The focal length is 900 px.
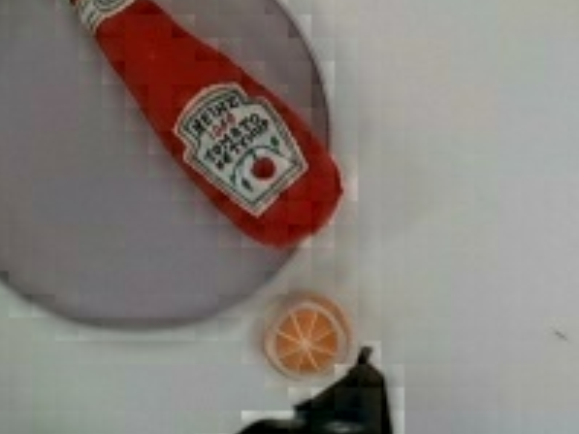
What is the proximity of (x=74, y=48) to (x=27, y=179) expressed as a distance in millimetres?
84

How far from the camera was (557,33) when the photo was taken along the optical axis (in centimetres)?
56.1

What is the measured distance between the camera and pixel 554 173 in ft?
1.839

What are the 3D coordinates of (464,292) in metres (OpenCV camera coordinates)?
(0.109, 0.047, 0.555)

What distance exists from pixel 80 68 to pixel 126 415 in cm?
21.2

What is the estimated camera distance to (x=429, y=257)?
1.826 feet

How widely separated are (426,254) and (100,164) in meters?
0.206

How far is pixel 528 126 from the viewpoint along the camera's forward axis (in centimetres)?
56.1

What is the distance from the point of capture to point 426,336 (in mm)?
553

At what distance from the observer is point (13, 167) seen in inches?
21.58

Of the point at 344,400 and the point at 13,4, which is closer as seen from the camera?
the point at 344,400

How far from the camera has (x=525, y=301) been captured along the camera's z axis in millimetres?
554

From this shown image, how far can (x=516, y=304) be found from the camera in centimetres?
55.4

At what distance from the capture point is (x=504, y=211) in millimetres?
558

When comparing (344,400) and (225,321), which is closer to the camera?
(344,400)

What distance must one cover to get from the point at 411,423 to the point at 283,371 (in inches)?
3.37

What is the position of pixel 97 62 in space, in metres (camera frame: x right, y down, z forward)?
(-0.116, -0.093, 0.552)

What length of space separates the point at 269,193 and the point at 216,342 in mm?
113

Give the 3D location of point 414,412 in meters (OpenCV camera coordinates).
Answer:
(0.077, 0.121, 0.550)

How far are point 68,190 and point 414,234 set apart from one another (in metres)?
0.212
